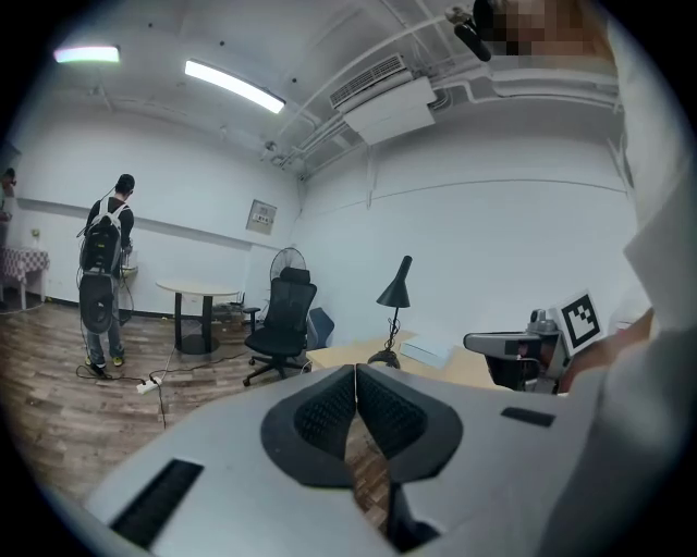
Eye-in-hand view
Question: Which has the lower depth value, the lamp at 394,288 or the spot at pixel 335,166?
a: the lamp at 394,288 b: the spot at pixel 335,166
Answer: a

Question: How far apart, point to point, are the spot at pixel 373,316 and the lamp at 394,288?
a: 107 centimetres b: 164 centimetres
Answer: a

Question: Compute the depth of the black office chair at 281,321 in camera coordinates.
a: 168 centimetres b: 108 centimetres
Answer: a

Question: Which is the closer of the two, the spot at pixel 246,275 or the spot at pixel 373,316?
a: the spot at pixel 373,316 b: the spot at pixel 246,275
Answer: a

